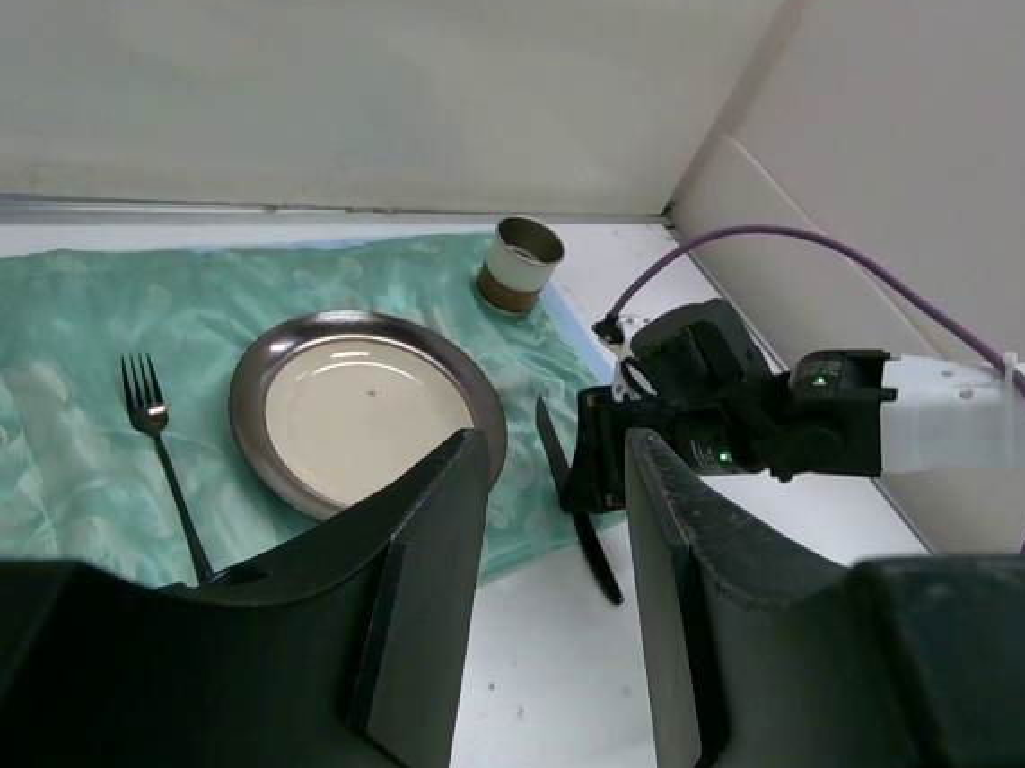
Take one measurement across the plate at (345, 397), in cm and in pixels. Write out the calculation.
Real size ~ 21.6 cm
Edges: (234, 433), (489, 380)
Size in pixels = sqrt((489 - 234)**2 + (433 - 380)**2) = 260 px
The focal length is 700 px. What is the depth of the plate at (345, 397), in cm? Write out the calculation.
Distance = focal length * real size / size in pixels = 700 * 21.6 / 260 = 58.2 cm
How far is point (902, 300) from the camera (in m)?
0.865
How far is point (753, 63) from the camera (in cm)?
95.6
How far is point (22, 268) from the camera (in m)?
0.519
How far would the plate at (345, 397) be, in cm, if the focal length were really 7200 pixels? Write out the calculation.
Distance = focal length * real size / size in pixels = 7200 * 21.6 / 260 = 598.2 cm
